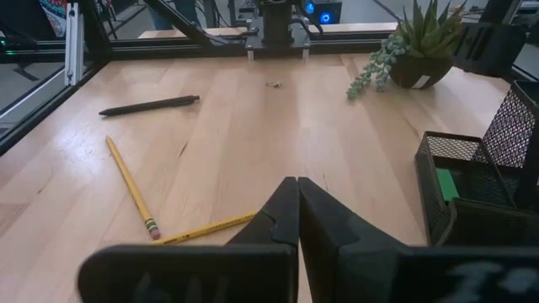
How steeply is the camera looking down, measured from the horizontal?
41°

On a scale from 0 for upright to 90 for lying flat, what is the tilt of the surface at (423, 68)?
14°

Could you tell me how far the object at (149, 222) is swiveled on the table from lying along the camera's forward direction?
36°

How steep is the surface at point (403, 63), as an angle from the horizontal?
77°

